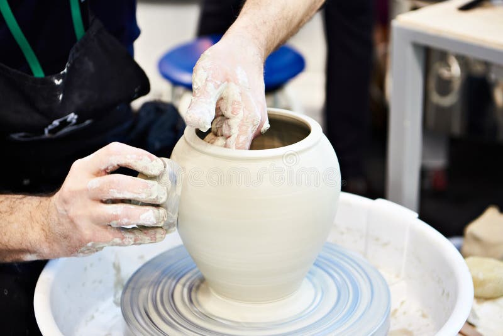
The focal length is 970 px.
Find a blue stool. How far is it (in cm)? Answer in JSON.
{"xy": [196, 48], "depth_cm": 198.5}
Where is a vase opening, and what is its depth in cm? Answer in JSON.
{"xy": [277, 132], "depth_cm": 122.0}
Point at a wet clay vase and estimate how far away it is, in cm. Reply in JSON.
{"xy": [258, 207], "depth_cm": 108.4}
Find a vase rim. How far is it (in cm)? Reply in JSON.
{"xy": [259, 152], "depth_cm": 108.5}
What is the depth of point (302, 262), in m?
1.147
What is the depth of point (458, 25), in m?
1.439
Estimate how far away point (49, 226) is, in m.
1.112
